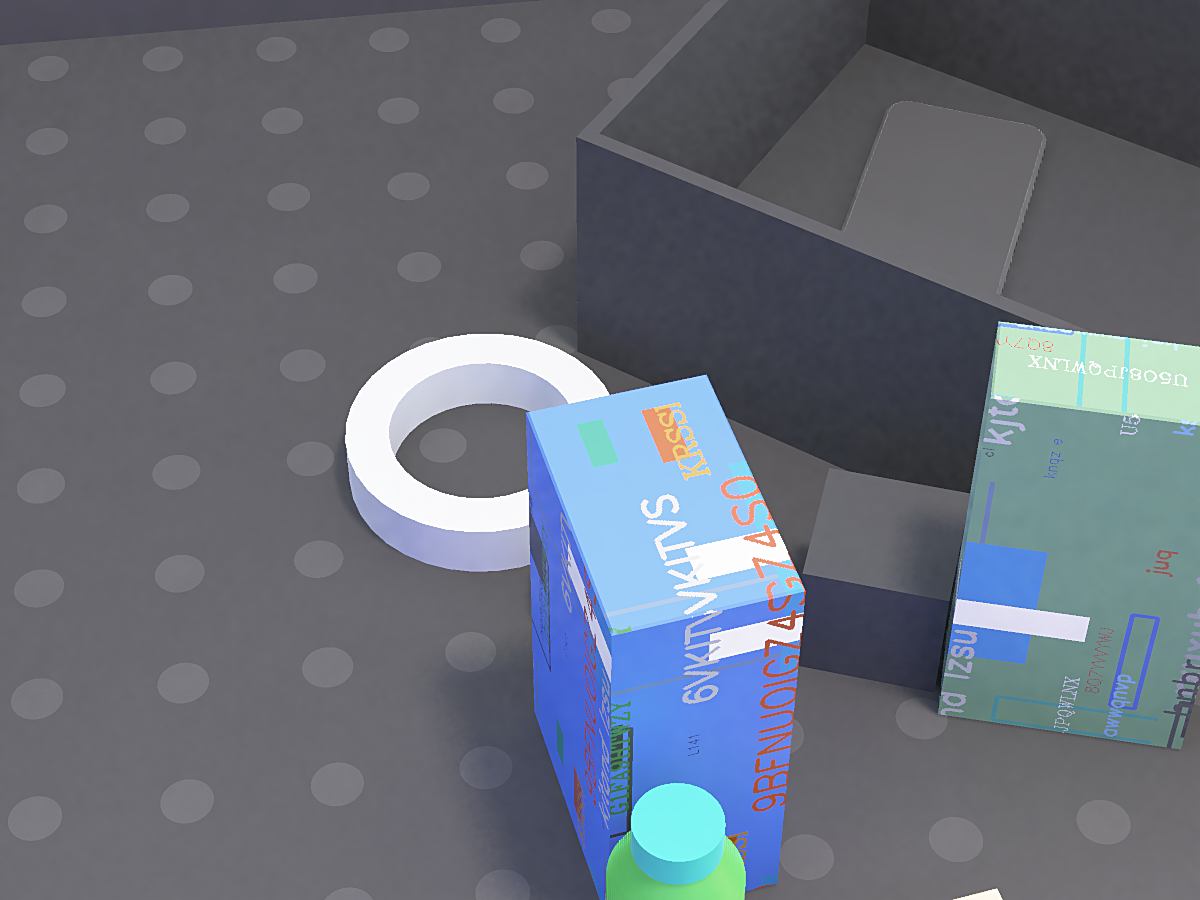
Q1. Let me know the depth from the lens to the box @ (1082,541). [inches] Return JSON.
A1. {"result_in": 33.8}

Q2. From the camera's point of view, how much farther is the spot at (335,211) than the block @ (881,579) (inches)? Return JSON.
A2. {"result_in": 8.7}

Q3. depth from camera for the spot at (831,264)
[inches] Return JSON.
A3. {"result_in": 37.6}

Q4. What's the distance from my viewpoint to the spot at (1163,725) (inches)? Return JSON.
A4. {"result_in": 36.3}

